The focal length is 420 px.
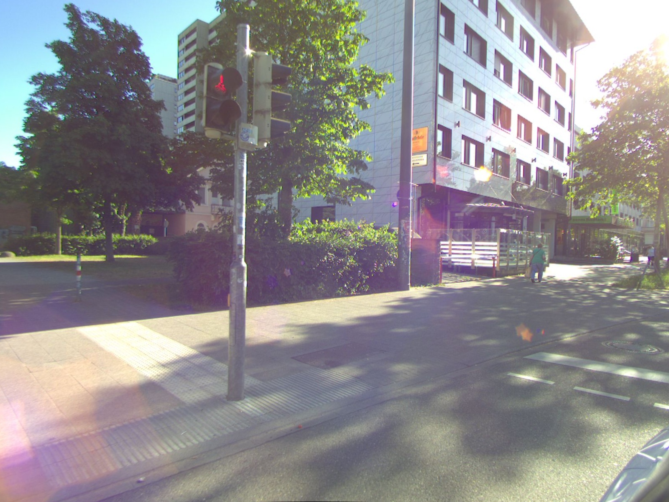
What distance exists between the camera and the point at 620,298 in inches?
481

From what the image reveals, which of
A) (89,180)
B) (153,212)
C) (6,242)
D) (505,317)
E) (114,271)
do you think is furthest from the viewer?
(153,212)

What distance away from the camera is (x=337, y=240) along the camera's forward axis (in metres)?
11.8

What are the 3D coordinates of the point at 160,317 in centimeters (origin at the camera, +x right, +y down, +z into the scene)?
(-308, 114, 720)

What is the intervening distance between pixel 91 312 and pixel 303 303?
4.18 metres

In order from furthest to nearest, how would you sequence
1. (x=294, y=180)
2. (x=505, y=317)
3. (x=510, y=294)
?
1. (x=510, y=294)
2. (x=294, y=180)
3. (x=505, y=317)

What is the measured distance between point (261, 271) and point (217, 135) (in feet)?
19.5

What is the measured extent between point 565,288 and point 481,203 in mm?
10537

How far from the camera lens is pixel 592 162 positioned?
2008cm

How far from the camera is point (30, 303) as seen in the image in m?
7.60

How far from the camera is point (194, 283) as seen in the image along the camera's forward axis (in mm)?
8513

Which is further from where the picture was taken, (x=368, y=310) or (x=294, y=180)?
(x=294, y=180)

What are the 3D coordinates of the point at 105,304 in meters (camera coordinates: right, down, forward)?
(-4.55, 1.02, 8.05)

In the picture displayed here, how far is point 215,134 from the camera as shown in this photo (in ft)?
12.3

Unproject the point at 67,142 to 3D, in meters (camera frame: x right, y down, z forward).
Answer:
(-10.09, -3.94, 15.22)

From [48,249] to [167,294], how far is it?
2319 centimetres

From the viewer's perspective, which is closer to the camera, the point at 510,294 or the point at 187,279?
the point at 187,279

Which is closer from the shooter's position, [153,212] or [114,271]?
[114,271]

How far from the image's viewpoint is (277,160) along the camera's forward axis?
11.7m

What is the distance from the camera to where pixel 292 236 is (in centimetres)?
1036

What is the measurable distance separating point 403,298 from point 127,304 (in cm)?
643

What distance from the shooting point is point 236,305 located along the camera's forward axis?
8686 mm

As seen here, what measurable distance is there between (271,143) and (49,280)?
9839 millimetres
